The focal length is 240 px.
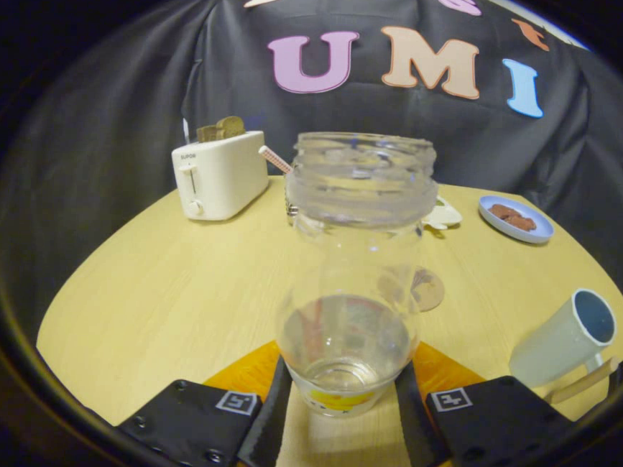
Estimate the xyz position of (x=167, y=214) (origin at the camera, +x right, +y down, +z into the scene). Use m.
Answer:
(-0.344, -0.056, 0.484)

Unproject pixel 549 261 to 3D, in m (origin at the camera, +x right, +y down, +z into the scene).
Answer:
(0.443, 0.054, 0.269)

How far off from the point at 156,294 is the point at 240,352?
0.156 m

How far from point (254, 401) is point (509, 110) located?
1033mm

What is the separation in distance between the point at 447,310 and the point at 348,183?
0.230 meters

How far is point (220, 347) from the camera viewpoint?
18.2 cm

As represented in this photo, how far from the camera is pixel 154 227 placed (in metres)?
0.427

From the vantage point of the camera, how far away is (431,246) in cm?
33.4

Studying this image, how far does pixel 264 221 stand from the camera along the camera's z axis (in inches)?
16.54

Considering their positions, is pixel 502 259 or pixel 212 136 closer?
pixel 502 259

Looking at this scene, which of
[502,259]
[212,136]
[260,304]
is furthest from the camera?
[212,136]

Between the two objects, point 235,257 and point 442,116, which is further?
point 442,116

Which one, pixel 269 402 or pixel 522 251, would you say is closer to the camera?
pixel 269 402

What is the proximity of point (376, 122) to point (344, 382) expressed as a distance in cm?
78.4

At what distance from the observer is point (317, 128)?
2.332 ft

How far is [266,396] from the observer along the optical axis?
0.074 m

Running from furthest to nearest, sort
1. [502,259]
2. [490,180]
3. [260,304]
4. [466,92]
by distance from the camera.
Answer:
[490,180], [466,92], [502,259], [260,304]

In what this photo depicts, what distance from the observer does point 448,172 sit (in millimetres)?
697

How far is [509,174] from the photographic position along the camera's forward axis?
62.6 cm

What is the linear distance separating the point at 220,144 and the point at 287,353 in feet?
1.184

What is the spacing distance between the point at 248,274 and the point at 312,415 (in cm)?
20.2

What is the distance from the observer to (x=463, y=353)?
0.515ft

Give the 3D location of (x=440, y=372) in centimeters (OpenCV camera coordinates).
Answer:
(5.8, 7.5, 7.9)
